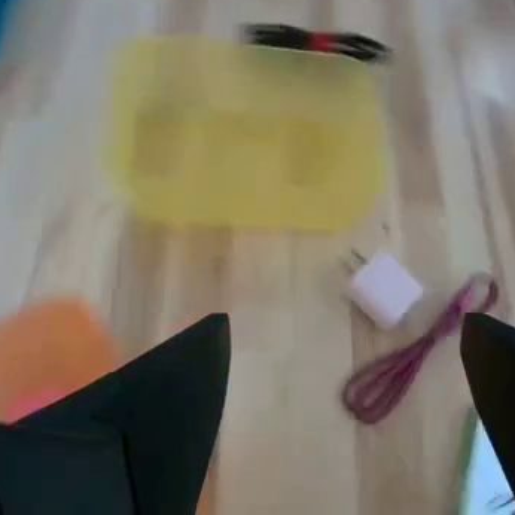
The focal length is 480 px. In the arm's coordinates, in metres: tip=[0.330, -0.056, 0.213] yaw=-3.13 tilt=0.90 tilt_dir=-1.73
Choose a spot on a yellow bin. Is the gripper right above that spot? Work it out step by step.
Yellow bin: at (249, 127)
Going straight down, the gripper lands at: (249, 461)
Offset right in the picture ≈ -0.018 m
Offset up in the picture ≈ 0.256 m
Picture right, in the arm's axes = (cos(yaw), sin(yaw)) = (cos(-3.13), sin(-3.13)) = (-1.000, -0.012)
Picture up, in the arm's axes = (-sin(yaw), cos(yaw)) = (0.012, -1.000)
Move = offset right × picture right + offset up × picture up = -0.018 × (-1.000, -0.012) + 0.256 × (0.012, -1.000) = (0.021, -0.256) m
New position = tip + move = (0.330, -0.056) + (0.021, -0.256) = (0.351, -0.312) m
Distance to move = √(0.021² + (-0.256)²) = 0.257 m
Lined up (within 0.02 m)? 0.257 ≥ 0.02, so no
